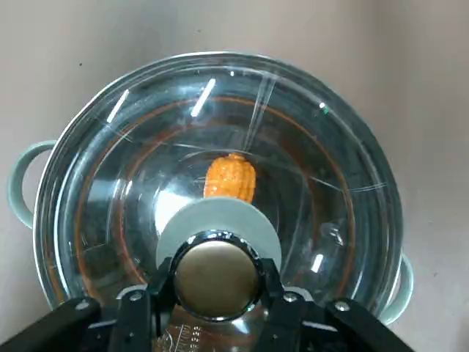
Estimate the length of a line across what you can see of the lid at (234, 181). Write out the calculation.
Real size ≈ 22.3 cm
Edge pixels: (43, 177), (395, 185)
Size in the image = √((395 − 43)² + (185 − 177)²) = 352 px
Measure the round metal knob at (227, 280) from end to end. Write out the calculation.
Real size ≈ 3.8 cm
Edge pixels: (174, 280), (258, 280)
Size in the image = 258 − 174 = 84 px
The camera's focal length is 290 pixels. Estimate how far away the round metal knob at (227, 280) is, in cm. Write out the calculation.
Distance = focal length × real size ÷ size in the image = 290 × 3.8 ÷ 84 = 13.1 cm
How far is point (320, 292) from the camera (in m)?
0.200
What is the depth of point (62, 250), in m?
0.189
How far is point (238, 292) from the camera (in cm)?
12.8
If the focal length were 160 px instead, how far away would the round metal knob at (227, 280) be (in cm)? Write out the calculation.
Distance = focal length × real size ÷ size in the image = 160 × 3.8 ÷ 84 = 7.2 cm
